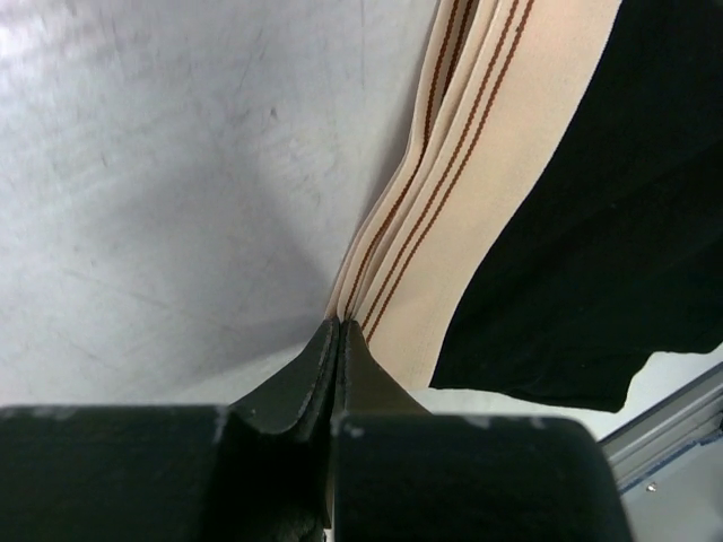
Along the camera's viewing axis, pixel (159, 89) is 10.0 cm out.
Pixel (646, 277) lies at a distance from the striped beige waistband at (475, 192) of about 10.7 cm.
The range from the camera to the striped beige waistband at (475, 192) is 14.1 cm.
Comparing pixel (646, 277) with pixel (242, 216), the object at greater depth is pixel (646, 277).
The camera depth at pixel (73, 343) is 12.2 cm.
Seen from the camera, pixel (428, 229) lies further off than pixel (288, 402) by about 6.3 cm.
distance from pixel (462, 227) to pixel (242, 216) is roughly 7.0 cm
Relative to the camera, pixel (462, 227) sits at a depth of 14.6 cm.
